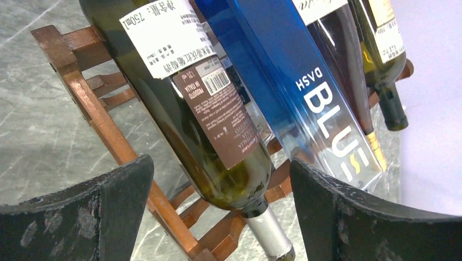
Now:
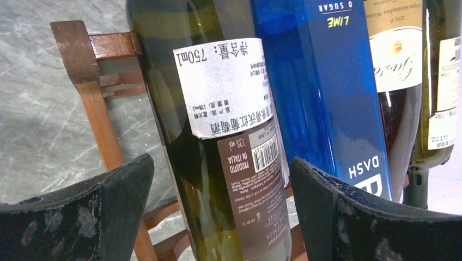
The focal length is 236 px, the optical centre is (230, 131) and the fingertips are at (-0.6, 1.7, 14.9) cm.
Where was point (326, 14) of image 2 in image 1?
out of view
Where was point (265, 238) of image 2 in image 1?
[237, 147]
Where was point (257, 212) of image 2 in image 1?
[223, 126]
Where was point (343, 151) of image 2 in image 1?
[286, 70]
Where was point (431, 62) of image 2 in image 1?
out of view
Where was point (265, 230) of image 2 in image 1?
[235, 140]
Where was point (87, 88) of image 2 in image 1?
[72, 77]
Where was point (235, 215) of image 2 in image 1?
[206, 132]
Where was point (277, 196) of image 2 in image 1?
[237, 113]
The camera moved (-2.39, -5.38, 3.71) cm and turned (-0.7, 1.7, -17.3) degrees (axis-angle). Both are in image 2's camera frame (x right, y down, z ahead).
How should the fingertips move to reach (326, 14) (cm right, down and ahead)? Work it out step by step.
Match in image 1: out of view, so can't triangulate
Depth ~ 15.3 cm
Right of the camera = (x - centre x) * depth / focal length = (326 - 230) * 15.3 / 236 = 6.2 cm
Down from the camera = (y - centre y) * depth / focal length = (14 - 131) * 15.3 / 236 = -7.6 cm
Offset = (right, down, depth) - fingertips = (6.2, -7.6, 15.3) - (-0.6, 1.7, 14.9) = (6.8, -9.3, 0.4) cm
Between the fingers? no
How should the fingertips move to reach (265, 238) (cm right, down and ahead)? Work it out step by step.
Match in image 1: (237, 147)
Lens distortion: small
Without the rotation = (237, 147) rotated by (0.7, -1.7, 17.3) degrees = (225, 144)
Parallax in y = 144 - 238 = -94 px
Pixels from centre = 144 - 131 = 13 px
Depth = (focal length * move down - pixels from centre * move ahead) / parallax = (236 * (-5.38) - 13 * 3.71) / (-94) = (-1269.68 - 48.23) / (-94) = -1317.91 / (-94) = 14.0 cm
Right of the camera = (x - centre x) * depth / focal length = (265 - 230) * 14.0 / 236 = 2.1 cm
Down from the camera = (y - centre y) * depth / focal length = (238 - 131) * 14.0 / 236 = 6.3 cm
Offset = (right, down, depth) - fingertips = (2.1, 6.3, 14.0) - (-0.6, 1.7, 14.9) = (2.7, 4.6, -0.9) cm
Between the fingers? no
